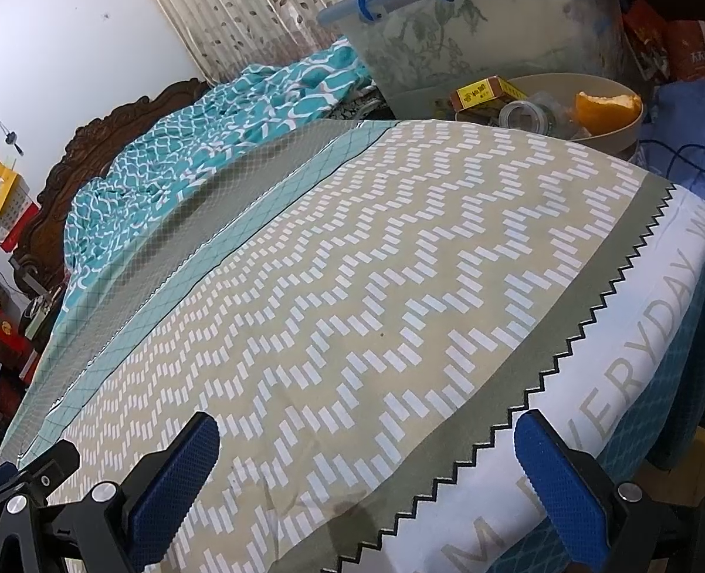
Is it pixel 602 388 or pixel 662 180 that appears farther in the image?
pixel 662 180

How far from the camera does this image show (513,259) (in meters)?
0.176

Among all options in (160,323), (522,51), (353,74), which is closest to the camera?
(160,323)

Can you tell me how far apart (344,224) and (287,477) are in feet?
0.610

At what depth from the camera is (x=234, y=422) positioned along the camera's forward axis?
7.33 inches

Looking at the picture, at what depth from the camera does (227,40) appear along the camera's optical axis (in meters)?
1.684

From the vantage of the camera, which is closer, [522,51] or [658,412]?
[658,412]

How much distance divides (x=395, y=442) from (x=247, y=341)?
0.130 metres

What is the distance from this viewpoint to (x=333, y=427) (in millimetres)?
157

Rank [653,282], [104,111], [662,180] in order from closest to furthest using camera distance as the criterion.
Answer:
[653,282], [662,180], [104,111]

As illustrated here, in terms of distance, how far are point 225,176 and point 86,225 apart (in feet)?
5.230

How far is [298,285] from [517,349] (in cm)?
15.4

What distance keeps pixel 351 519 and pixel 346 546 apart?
0.012 meters

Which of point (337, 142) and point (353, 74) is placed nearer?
point (337, 142)

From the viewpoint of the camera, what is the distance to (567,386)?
0.391ft

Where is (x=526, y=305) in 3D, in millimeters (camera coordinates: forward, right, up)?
(154, 80, -8)

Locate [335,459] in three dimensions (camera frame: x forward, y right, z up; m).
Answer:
(0.144, -0.008, -0.075)

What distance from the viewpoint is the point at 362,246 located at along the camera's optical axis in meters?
0.244

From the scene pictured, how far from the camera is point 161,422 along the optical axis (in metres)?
0.217

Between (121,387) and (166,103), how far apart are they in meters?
2.420

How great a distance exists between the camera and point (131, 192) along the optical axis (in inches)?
61.64

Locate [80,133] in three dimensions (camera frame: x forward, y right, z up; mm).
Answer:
(1674, -1732, 1022)

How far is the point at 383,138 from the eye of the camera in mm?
371
